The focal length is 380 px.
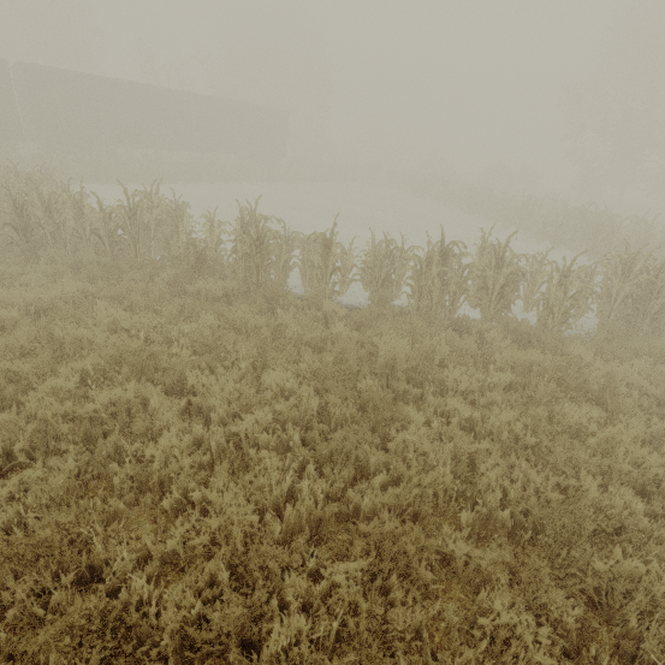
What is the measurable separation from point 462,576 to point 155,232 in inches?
402

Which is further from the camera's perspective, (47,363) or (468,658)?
(47,363)

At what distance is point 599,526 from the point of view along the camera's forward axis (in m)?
3.44

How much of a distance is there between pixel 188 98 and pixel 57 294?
25682mm

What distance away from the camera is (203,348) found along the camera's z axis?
224 inches

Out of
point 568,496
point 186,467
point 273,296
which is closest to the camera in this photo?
point 186,467

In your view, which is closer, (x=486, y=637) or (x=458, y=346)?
(x=486, y=637)

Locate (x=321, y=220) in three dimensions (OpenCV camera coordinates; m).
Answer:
(-0.56, -5.96, 20.28)

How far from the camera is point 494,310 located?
7.86m

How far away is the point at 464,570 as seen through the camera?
325cm

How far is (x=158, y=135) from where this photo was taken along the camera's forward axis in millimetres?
25722

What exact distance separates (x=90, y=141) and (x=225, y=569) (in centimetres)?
2769

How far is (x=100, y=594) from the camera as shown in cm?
265

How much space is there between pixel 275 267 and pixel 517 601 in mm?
7498

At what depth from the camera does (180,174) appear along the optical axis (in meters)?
26.6

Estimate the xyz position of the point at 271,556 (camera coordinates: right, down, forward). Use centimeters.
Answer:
(-48, 173, 305)

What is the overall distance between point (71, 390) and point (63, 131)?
966 inches

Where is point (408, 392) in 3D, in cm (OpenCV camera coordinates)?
(110, 86, 556)

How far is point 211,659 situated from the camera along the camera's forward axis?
2.69 meters

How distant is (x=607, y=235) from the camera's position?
46.5 ft

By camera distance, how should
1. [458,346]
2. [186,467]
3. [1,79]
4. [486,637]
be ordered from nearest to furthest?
1. [486,637]
2. [186,467]
3. [458,346]
4. [1,79]

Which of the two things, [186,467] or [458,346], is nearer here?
[186,467]
